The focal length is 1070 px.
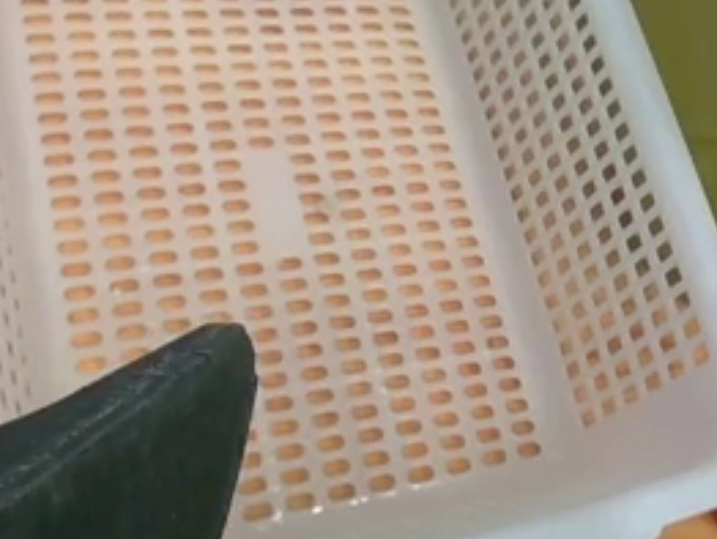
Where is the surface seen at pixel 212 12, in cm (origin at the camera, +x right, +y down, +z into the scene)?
(-6.3, -11.4, 49.1)

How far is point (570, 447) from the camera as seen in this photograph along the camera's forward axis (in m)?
0.432

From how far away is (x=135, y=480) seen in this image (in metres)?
0.119

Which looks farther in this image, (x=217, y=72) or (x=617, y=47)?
(x=217, y=72)

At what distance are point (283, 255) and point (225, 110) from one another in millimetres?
71

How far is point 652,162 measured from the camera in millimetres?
386

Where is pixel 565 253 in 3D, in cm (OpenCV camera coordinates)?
(8.5, -0.7, 43.5)

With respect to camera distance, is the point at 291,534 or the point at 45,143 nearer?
the point at 291,534

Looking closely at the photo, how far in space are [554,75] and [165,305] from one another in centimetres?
18.0

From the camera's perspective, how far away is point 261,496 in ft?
1.329

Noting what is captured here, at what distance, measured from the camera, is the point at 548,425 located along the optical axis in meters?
0.439

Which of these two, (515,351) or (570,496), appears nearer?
(570,496)

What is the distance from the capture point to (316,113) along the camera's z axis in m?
0.479

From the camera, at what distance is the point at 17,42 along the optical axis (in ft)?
1.527

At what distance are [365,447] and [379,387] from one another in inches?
0.99

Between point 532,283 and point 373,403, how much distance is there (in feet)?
0.282

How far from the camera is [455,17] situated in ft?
1.642
